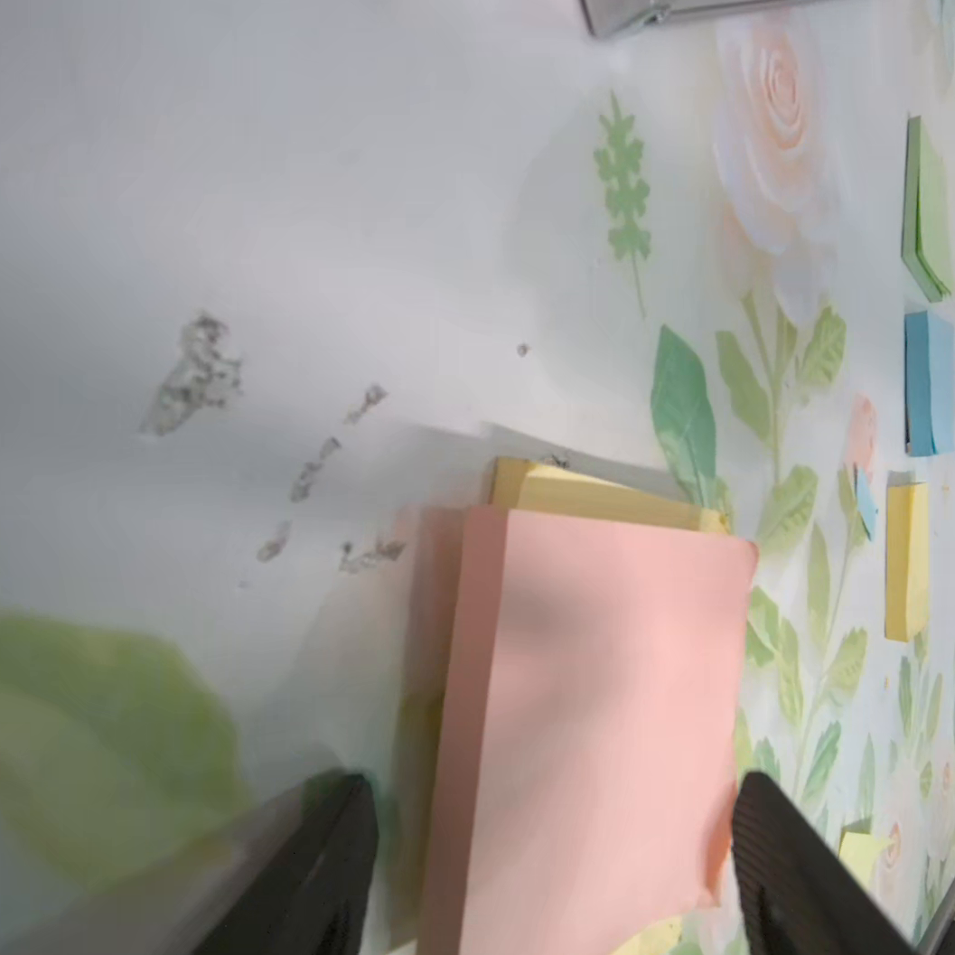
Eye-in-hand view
How far must the jaws travel forward to reach the level of the salmon-pink page? Give it in metres. Round it. Just the number. 0.01
